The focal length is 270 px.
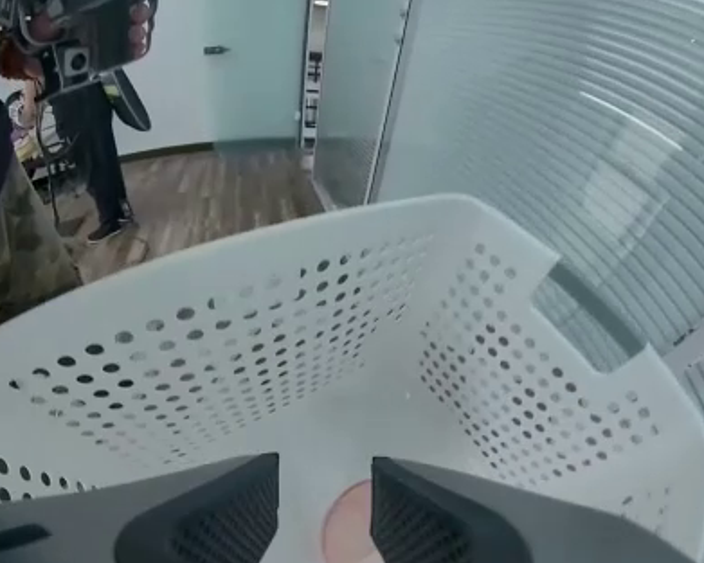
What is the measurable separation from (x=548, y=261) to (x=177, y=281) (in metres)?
0.225

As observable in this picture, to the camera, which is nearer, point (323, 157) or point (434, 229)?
point (434, 229)

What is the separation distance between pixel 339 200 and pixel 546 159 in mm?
1314

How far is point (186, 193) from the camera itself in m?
1.973

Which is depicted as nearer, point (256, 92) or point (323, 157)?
point (323, 157)

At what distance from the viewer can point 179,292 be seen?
4.49 inches

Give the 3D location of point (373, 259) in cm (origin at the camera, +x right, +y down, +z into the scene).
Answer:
(1.5, -1.5, 19.3)

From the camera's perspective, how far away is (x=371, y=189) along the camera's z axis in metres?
1.239

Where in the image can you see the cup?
[346,544]

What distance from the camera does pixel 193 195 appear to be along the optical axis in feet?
6.432

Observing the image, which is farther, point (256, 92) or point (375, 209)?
point (256, 92)

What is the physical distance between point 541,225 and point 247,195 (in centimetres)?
200.4

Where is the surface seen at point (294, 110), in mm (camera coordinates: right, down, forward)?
(-562, -1790, 2624)

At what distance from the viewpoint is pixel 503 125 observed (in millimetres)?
564

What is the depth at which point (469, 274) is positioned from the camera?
9.00 inches

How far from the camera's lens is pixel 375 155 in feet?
3.778

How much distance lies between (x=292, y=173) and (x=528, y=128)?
2.199m

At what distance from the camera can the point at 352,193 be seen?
1482 millimetres
